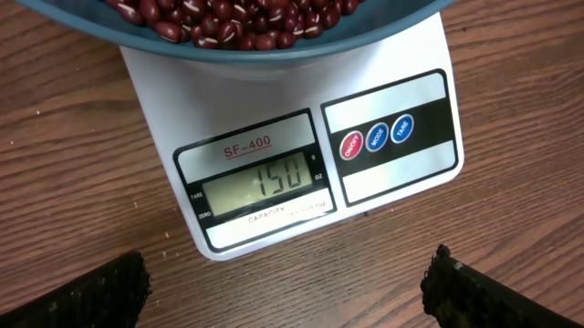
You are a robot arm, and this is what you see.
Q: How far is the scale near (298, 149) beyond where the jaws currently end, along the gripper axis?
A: ~64mm
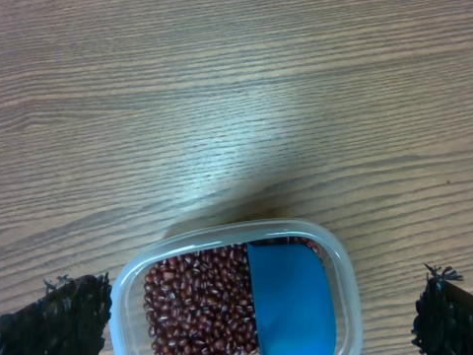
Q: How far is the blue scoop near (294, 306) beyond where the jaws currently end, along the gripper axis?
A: ~70mm
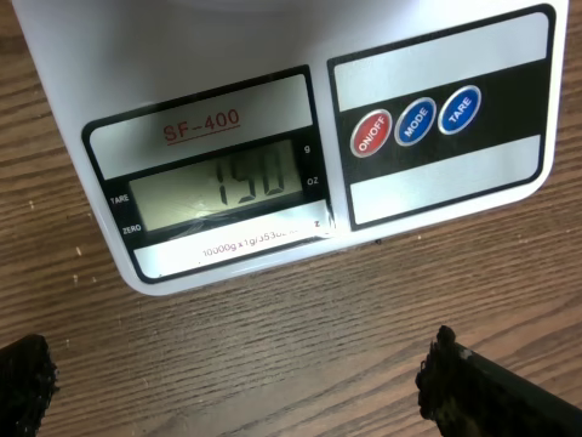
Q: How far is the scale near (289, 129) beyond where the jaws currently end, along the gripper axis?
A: ~47mm
